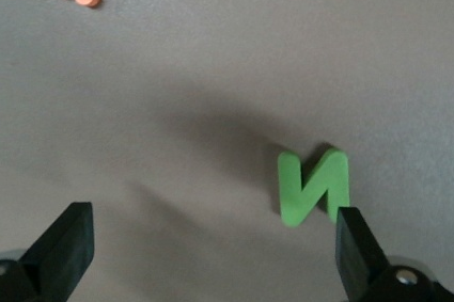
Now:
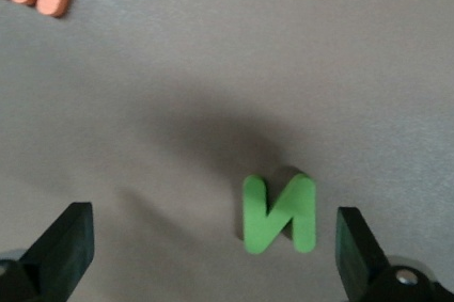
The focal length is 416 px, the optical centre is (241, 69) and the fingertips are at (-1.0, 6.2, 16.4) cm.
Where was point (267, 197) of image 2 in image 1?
[301, 171]
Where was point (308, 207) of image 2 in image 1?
[342, 180]
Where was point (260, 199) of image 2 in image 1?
[295, 173]
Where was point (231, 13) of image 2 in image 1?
out of view
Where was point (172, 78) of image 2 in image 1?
[204, 61]
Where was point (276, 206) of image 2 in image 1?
[310, 180]
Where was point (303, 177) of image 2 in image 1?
[336, 151]
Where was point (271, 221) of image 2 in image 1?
[307, 195]
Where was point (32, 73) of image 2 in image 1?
[71, 61]
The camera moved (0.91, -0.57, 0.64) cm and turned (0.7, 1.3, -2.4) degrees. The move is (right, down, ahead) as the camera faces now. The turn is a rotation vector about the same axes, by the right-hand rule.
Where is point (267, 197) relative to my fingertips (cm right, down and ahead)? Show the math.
In image 1: (301, 171)
Lens distortion: small
With the camera's turn undone = (301, 171) rotated by (-0.7, -1.3, 2.4) degrees = (287, 178)
Parallax in x = 287 - 267 = 20 px
Pixels from centre = 287 - 241 = 46 px
Depth = (focal length × move right - pixels from centre × move ahead) / parallax = (416 × 0.91 - 46 × 0.64) / 20 = (378.56 - 29.44) / 20 = 349.12 / 20 = 17.5 cm
Right of the camera = (x - centre x) × depth / focal length = (267 - 241) × 17.5 / 416 = 1.1 cm
Down from the camera = (y - centre y) × depth / focal length = (197 - 69) × 17.5 / 416 = 5.4 cm
Offset = (right, down, depth) - fingertips = (1.1, 5.4, 17.5) - (-1.0, 6.2, 16.4) = (2.1, -0.8, 1.1) cm
Between the fingers? maybe
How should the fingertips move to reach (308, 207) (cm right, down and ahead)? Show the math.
In image 1: (342, 180)
Lens distortion: small
With the camera's turn undone = (342, 180) rotated by (-0.7, -1.3, 2.4) degrees = (328, 189)
Parallax in x = 328 - 308 = 20 px
Pixels from centre = 328 - 241 = 87 px
Depth = (focal length × move right - pixels from centre × move ahead) / parallax = (416 × 0.91 - 87 × 0.64) / 20 = (378.56 - 55.68) / 20 = 322.88 / 20 = 16.1 cm
Right of the camera = (x - centre x) × depth / focal length = (308 - 241) × 16.1 / 416 = 2.6 cm
Down from the camera = (y - centre y) × depth / focal length = (207 - 69) × 16.1 / 416 = 5.3 cm
Offset = (right, down, depth) - fingertips = (2.6, 5.3, 16.1) - (-1.0, 6.2, 16.4) = (3.6, -0.9, -0.3) cm
Between the fingers? maybe
